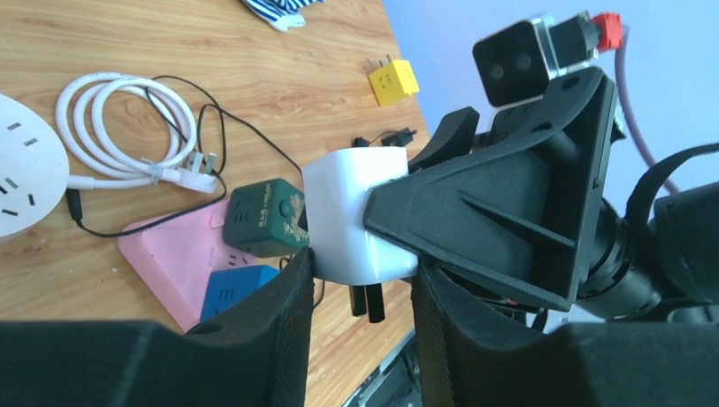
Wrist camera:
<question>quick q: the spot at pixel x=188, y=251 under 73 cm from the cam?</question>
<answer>yes</answer>
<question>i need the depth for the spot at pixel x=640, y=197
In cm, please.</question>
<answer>I'd estimate 19.8 cm.</answer>
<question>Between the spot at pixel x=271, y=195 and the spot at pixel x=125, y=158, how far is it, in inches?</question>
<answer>About 4.8 in.</answer>
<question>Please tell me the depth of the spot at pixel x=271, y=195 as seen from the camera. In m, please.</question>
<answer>The depth is 0.329 m.</answer>
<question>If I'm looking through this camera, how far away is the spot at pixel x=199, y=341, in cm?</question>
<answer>It's roughly 3.4 cm from the lens.</answer>
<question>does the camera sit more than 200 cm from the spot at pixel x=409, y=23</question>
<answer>no</answer>
